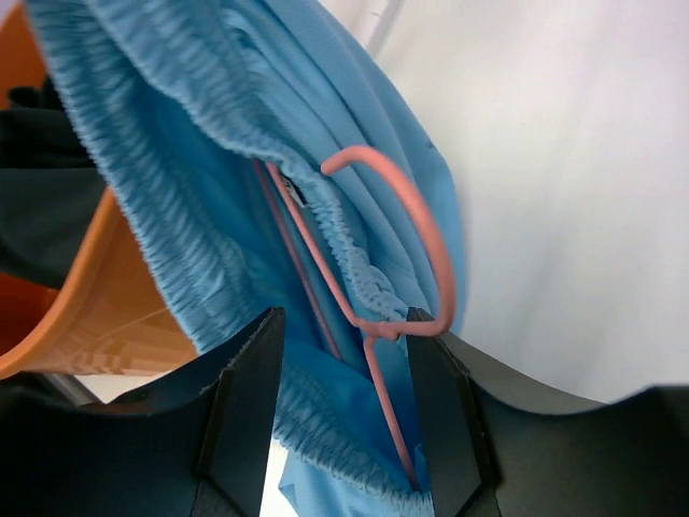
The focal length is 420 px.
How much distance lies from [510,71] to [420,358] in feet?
1.16

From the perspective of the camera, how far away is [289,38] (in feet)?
0.55

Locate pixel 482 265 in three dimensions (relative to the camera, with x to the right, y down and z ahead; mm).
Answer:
(106, 2, 332)

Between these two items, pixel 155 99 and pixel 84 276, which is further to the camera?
pixel 84 276

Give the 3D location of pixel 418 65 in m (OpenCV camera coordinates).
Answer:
(0.071, -0.202, 0.427)

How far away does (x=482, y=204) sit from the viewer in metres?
0.35

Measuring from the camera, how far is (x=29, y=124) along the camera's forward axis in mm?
322

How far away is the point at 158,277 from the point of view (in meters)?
0.19

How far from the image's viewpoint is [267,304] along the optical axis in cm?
23.8

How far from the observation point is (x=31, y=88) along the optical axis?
1.356ft

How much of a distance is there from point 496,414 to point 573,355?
26.3cm

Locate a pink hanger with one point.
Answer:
(415, 206)

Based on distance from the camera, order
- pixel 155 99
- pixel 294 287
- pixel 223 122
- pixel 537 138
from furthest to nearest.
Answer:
1. pixel 537 138
2. pixel 294 287
3. pixel 155 99
4. pixel 223 122

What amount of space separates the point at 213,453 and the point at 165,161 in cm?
15.8

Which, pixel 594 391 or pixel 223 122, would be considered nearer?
pixel 223 122

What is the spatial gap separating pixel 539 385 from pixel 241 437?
63 mm

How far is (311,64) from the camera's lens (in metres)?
0.17

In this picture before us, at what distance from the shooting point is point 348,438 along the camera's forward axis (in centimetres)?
21.4
